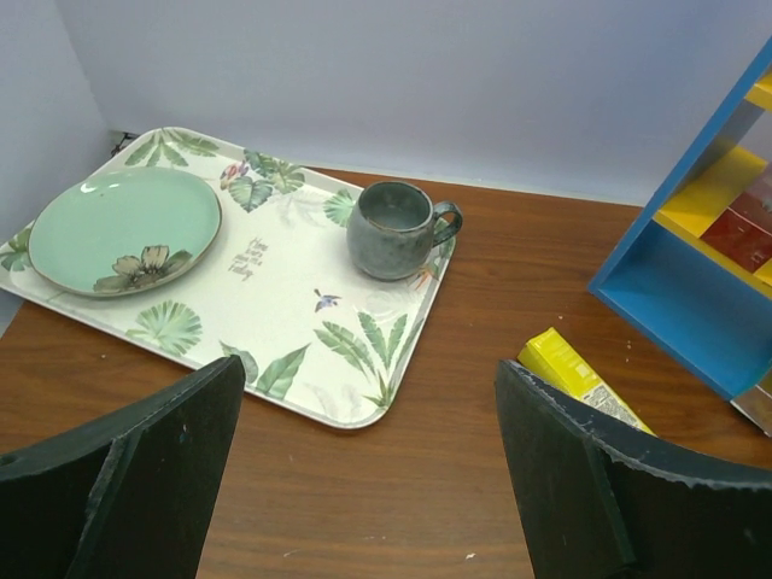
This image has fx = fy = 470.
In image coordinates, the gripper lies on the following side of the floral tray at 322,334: right.
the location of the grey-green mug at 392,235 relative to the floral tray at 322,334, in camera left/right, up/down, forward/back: 73 mm to the right, 101 mm up and 18 mm back
